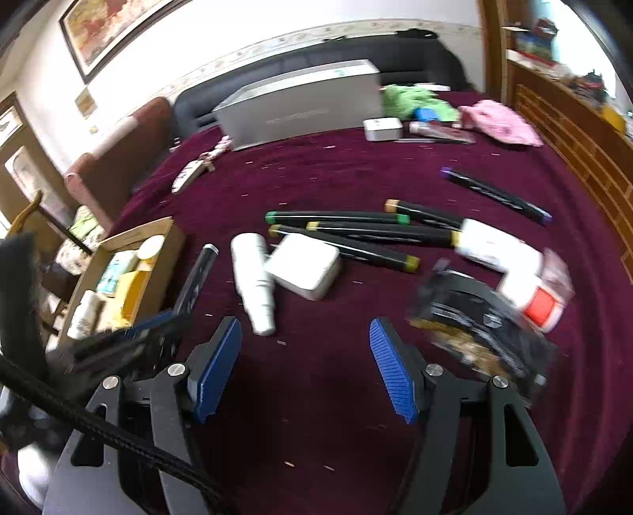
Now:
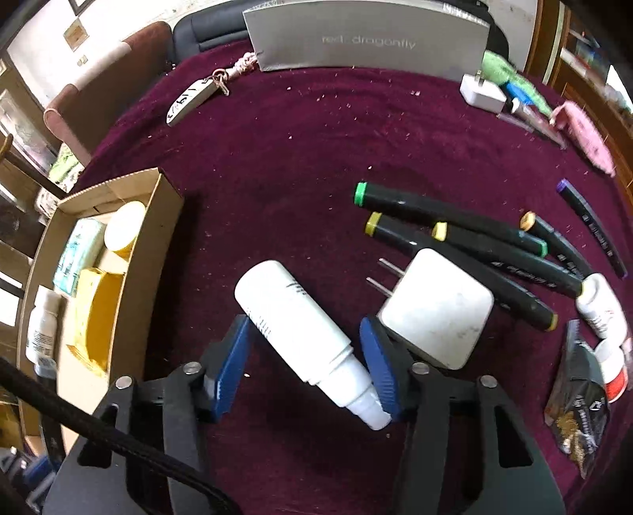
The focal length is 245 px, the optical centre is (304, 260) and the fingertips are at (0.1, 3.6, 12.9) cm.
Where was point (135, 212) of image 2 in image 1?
[157, 239]
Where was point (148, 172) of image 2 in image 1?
[165, 219]
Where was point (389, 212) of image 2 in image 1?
[285, 223]
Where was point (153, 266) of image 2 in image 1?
[167, 269]
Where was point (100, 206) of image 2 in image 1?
[132, 244]
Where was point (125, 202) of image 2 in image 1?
[150, 237]
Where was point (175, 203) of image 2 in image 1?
[181, 237]
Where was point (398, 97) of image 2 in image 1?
[313, 153]
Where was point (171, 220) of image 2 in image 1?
[178, 246]
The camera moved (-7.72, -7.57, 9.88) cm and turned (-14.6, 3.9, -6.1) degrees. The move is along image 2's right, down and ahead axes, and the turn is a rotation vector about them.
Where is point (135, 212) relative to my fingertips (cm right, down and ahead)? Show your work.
In image 1: (157, 239)
Lens distortion: significant, but it mostly cancels in the depth
Corrected for the turn = (157, 239) rotated by (14.6, -3.9, 6.1) degrees = (129, 152)
Parallax in y = 152 - 212 = -60 px
Pixels from centre = 152 - 260 = -108 px
Depth = (focal length · move down - pixels from centre · move ahead) / parallax = (245 · (-7.57) - (-108) · 9.88) / (-60) = (-1854.65 - (-1067.04)) / (-60) = -787.61 / (-60) = 13.1 cm
Right of the camera ≈ -11.1 cm
Down from the camera ≈ -3.1 cm
From the fingertips = (right, down, depth) - fingertips = (-11.1, -3.1, 13.1) - (0.1, 3.6, 12.9) = (-11.2, -6.7, 0.2) cm
Would the fingertips close on that exact spot? no
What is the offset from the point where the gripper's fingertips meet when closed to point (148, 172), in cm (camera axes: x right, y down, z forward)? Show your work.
In image 1: (165, 219)
Lens distortion: too large to triangulate
Estimated depth ≈ 14.3 cm
Right of the camera ≈ -11.3 cm
Down from the camera ≈ -6.4 cm
From the fingertips = (right, down, depth) - fingertips = (-11.3, -6.4, 14.3) - (0.1, 3.6, 12.9) = (-11.4, -10.0, 1.4) cm
Would the fingertips close on that exact spot? no
